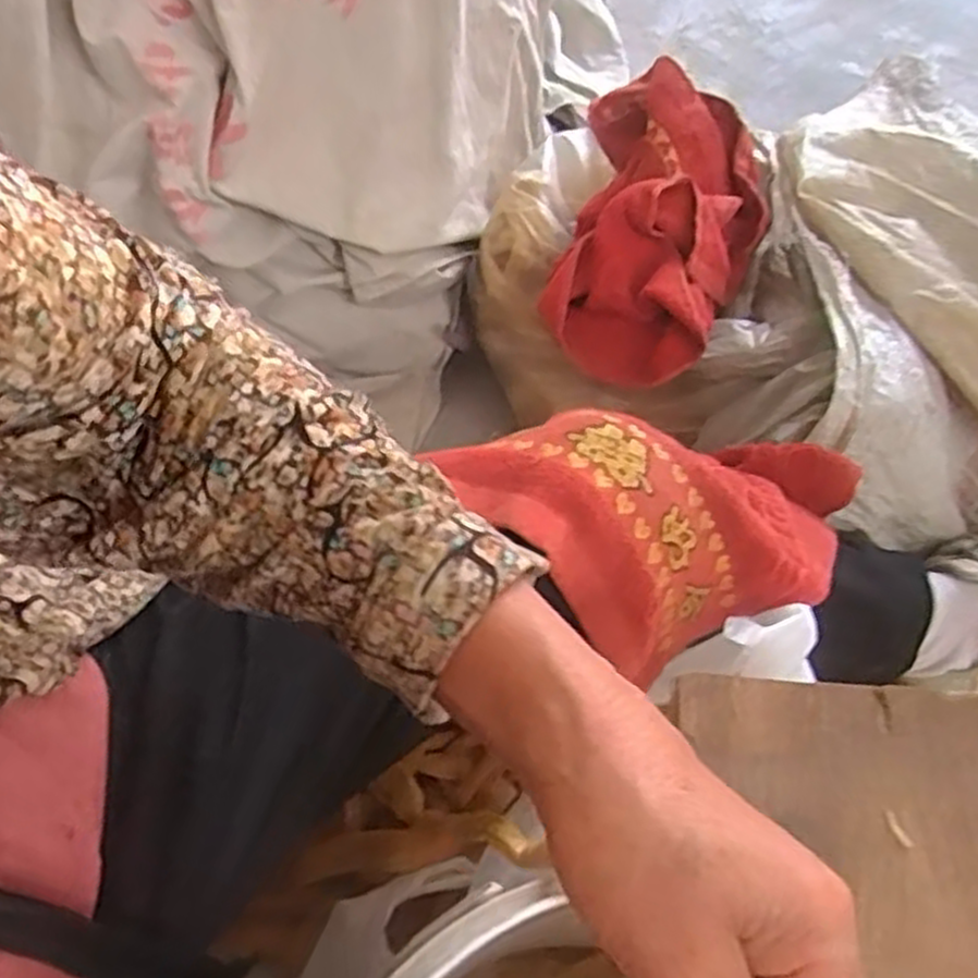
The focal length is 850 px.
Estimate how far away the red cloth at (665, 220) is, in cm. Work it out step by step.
Endpoints: (676, 62), (595, 379)
Physical size ≈ 27.6 cm
Apparent size = √((676 - 595)² + (379 - 62)²) = 327 px
Depth = focal length · physical size / apparent size = 850 · 27.6 / 327 = 71.7 cm
